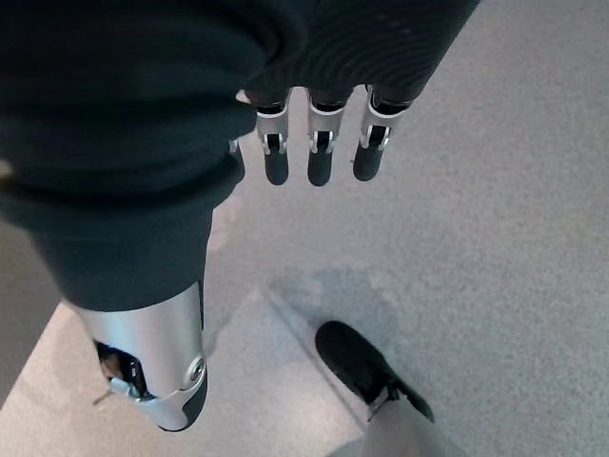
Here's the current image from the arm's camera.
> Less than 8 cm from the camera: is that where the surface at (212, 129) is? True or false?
true
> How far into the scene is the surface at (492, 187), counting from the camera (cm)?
That's 48.0 cm.
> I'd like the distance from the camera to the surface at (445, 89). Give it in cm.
Somewhere near 52.3 cm.
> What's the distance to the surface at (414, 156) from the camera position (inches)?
It's roughly 20.1 in from the lens.
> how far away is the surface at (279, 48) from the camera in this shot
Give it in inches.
The surface at (279, 48) sits about 2.5 in away.
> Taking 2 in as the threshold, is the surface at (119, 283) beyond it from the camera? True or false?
true
